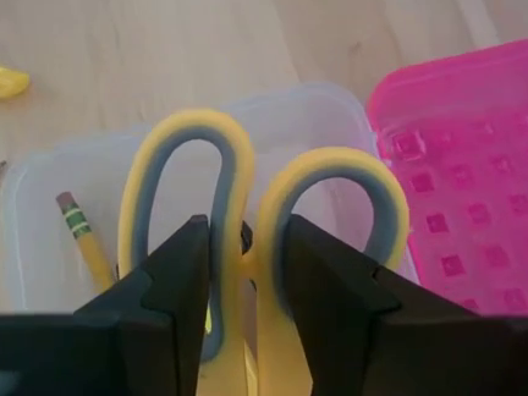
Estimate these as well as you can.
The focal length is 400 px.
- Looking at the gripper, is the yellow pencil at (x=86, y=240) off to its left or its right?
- Left.
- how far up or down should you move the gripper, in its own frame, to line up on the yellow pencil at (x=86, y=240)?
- Down: 2.6 cm.
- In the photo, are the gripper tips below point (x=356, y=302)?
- No.
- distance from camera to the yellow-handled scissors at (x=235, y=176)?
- 10.5 cm.
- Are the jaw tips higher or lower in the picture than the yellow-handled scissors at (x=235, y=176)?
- Lower.
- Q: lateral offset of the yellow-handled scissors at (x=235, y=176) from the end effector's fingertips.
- Left: 0.4 cm.
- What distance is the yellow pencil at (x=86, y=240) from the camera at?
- 16.2 cm.
